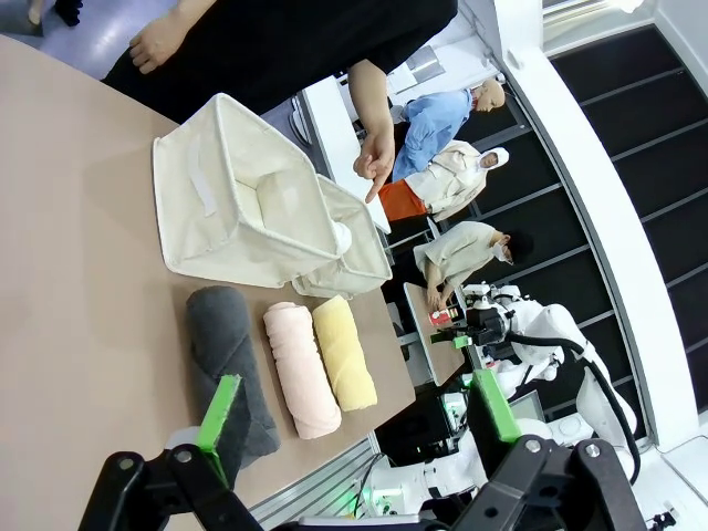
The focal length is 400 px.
- Depth reading at point <610, 513>?
- Approx. 6.1 centimeters
- Checking: how far is point <485, 127> from my camera right now?
- Approx. 400.6 centimeters
- Along the viewing direction, how far away is point <315, 357>?
- Approx. 61.0 centimeters
- What is the depth value of point <414, 309>?
- Approx. 213.0 centimeters
